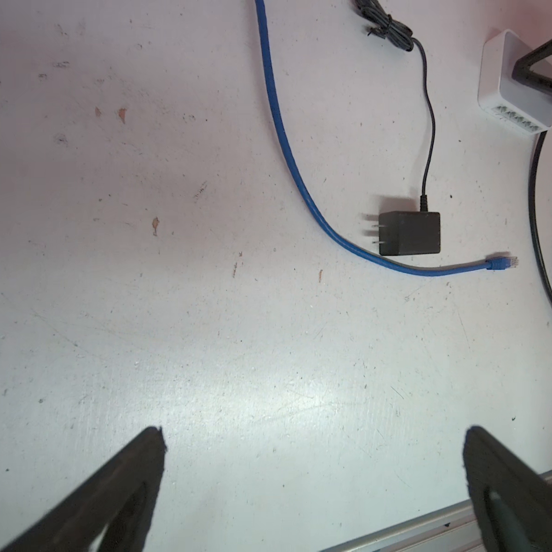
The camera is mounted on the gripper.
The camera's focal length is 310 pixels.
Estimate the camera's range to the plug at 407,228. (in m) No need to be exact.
0.26 metres
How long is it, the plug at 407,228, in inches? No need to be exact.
2 inches
